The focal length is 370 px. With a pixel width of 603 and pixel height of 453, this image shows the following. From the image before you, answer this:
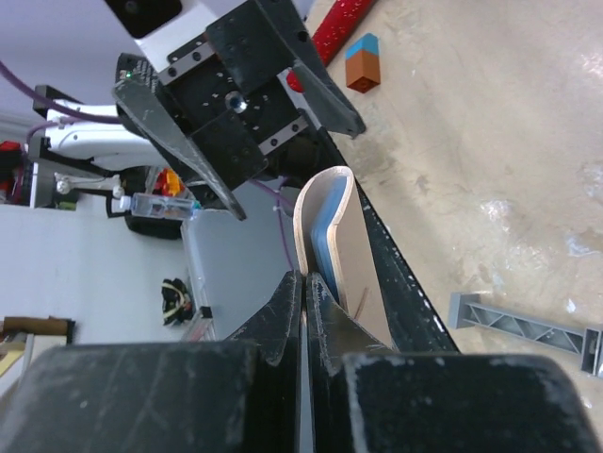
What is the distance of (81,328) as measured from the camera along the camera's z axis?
7.446 ft

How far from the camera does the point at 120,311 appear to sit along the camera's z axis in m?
2.452

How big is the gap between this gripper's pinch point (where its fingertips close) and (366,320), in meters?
0.033

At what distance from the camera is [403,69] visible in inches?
17.43

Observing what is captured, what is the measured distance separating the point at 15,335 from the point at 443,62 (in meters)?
2.571

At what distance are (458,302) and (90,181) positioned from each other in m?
1.580

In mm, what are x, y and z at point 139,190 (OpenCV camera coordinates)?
(-722, -179, 1575)

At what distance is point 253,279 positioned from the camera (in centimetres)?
69.4

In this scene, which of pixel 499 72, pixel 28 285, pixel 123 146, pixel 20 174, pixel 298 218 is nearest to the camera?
pixel 298 218

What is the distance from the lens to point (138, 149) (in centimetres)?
44.9

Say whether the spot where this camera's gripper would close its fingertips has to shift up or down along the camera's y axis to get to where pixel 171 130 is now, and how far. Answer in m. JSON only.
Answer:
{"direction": "up", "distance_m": 0.081}

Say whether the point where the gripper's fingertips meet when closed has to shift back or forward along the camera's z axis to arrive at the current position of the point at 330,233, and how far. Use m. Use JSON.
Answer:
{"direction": "back", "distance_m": 0.018}

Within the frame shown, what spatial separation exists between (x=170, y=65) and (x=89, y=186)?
1.514 metres

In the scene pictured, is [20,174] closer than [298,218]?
No

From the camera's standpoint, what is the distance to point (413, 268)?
412 mm

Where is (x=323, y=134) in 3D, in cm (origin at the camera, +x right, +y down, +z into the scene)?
(2.2, -14.6, 55.4)

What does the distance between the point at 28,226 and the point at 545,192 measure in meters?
3.055

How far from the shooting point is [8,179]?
2621mm

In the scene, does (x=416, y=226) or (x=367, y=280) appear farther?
(x=416, y=226)

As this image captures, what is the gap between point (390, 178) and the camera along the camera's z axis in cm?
44.9

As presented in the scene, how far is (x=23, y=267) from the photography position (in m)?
2.327

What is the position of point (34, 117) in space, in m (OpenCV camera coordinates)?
(-0.491, -0.205, 0.654)

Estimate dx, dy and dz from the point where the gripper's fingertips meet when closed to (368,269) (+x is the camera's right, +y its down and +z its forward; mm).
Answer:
(27, -2, 12)

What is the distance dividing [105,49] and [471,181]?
614 millimetres

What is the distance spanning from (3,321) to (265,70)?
2.554 metres

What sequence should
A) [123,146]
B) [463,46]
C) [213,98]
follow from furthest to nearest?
[123,146] → [463,46] → [213,98]
